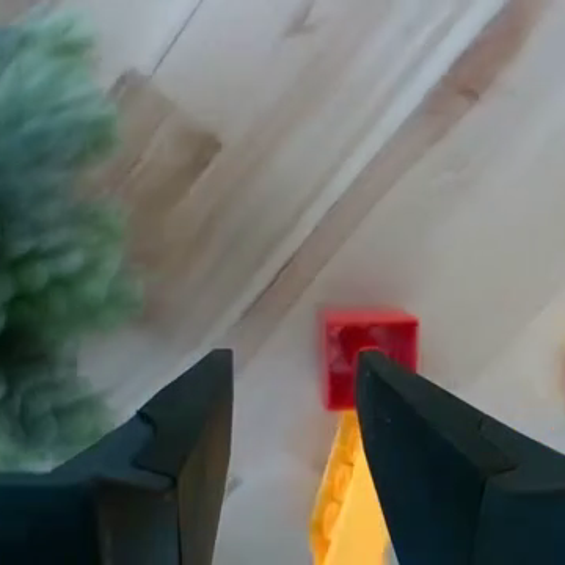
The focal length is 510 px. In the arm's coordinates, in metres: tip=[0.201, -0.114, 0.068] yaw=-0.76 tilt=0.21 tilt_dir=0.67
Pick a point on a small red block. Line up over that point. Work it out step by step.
Small red block: pixel (363, 328)
Spot straight below the gripper: (276, 304)
Offset right in the picture ≈ 0.029 m
Offset up in the picture ≈ -0.006 m
Picture right, in the arm's axes = (cos(yaw), sin(yaw)) = (cos(-0.76), sin(-0.76)) = (0.725, -0.689)
Picture up, in the arm's axes = (-sin(yaw), cos(yaw)) = (0.689, 0.725)
Move = offset right · picture right + offset up · picture up = 0.029 · (0.725, -0.689) + (-0.006) · (0.689, 0.725) = (0.017, -0.024) m
New position = tip + move = (0.201, -0.114) + (0.017, -0.024) = (0.218, -0.138) m
Length of the move = √(0.017² + (-0.024)²) = 0.029 m
Lined up before moving (within 0.02 m)? 0.029 ≥ 0.02, so no
